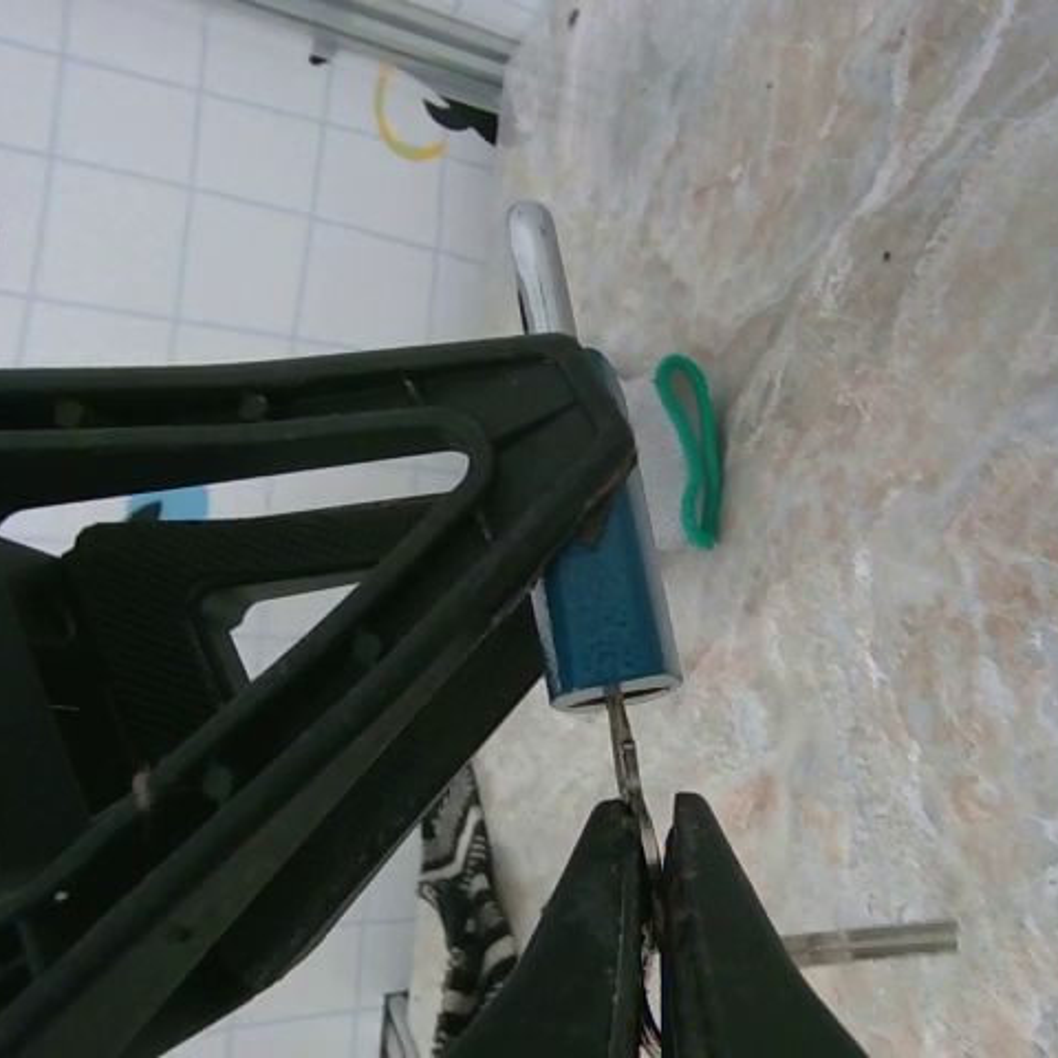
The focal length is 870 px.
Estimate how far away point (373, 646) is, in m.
0.07
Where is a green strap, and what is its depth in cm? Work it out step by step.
Location: (702, 501)
Edges: (676, 353), (713, 543)
Apparent span = sqrt((713 - 676)^2 + (543 - 353)^2) = 194 px
True span ≈ 6.6 cm
Distance from the camera = focal length * true span / apparent span = 870 * 6.6 / 194 = 29.6 cm
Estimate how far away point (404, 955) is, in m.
0.67
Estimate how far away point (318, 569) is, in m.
0.12
